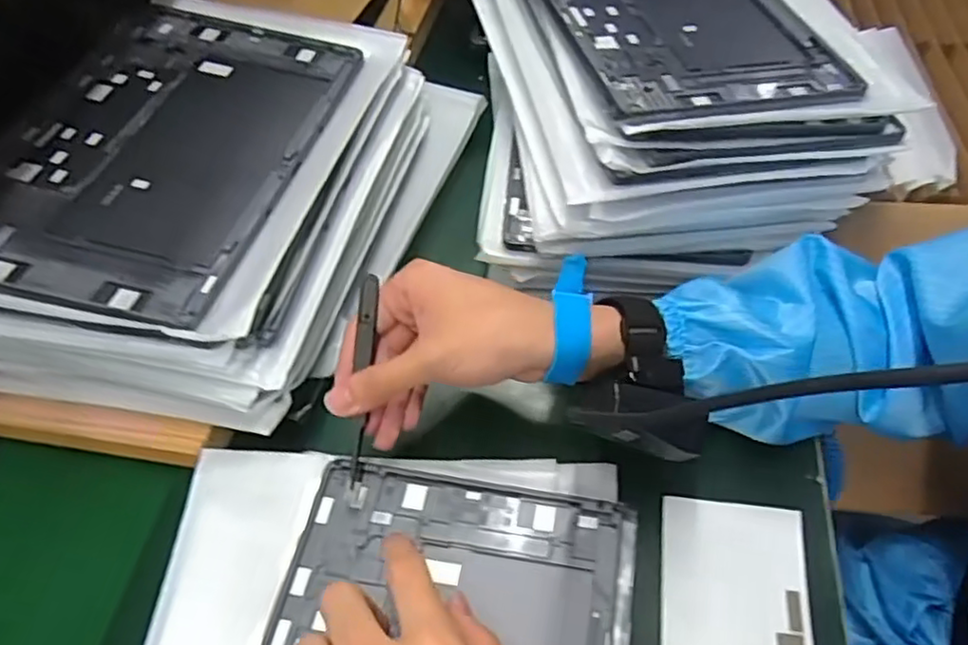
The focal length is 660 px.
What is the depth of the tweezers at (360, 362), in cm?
36.2
